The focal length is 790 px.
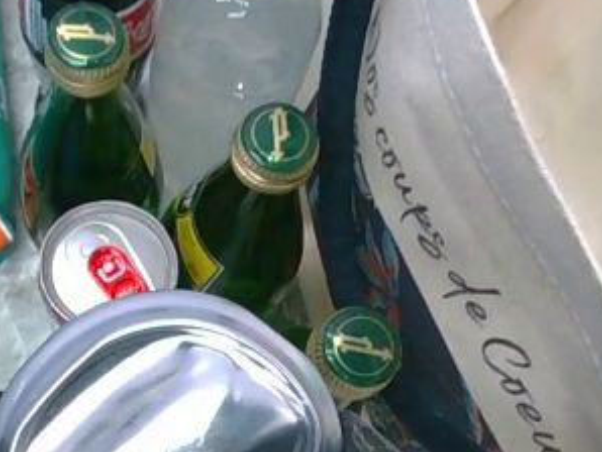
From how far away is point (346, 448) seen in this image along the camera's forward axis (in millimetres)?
121

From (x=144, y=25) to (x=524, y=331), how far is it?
195mm

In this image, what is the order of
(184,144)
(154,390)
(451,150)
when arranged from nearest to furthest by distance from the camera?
(154,390) → (451,150) → (184,144)

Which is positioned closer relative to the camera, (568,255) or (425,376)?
(568,255)

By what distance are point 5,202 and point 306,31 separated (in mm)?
180

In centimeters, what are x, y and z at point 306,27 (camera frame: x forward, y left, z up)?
(30.3, -0.1, 7.2)

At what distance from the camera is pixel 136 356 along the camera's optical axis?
11.7 cm

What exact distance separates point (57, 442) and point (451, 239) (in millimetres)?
172

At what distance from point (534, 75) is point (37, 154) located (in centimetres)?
27.6

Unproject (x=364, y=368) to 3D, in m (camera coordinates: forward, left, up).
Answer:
(0.241, -0.019, -0.043)

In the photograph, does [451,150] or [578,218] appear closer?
[451,150]

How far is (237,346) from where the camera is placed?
12.0 centimetres

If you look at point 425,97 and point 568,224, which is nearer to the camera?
point 568,224

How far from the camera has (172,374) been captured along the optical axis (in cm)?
11.6

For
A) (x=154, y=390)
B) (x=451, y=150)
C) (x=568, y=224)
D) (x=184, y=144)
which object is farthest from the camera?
(x=184, y=144)

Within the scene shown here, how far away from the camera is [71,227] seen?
11.52 inches

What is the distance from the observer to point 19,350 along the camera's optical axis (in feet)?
1.295

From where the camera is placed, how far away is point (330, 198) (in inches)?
12.35

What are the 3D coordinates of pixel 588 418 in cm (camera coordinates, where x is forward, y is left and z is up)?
(22.3, -7.9, -5.4)

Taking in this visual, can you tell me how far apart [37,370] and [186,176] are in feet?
0.822

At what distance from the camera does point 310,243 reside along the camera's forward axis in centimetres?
42.4

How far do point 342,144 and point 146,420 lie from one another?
204 millimetres

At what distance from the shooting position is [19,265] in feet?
1.351
